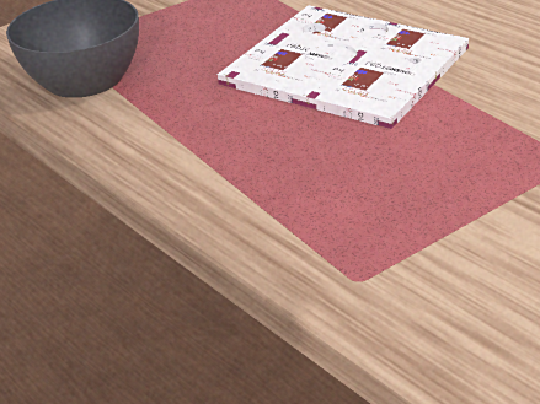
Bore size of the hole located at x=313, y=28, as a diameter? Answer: 2.3 centimeters
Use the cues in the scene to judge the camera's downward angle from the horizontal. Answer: 36°
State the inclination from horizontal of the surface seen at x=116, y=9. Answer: 82°
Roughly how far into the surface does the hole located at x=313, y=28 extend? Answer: 0.9 centimeters
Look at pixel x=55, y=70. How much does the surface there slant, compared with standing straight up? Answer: 14°
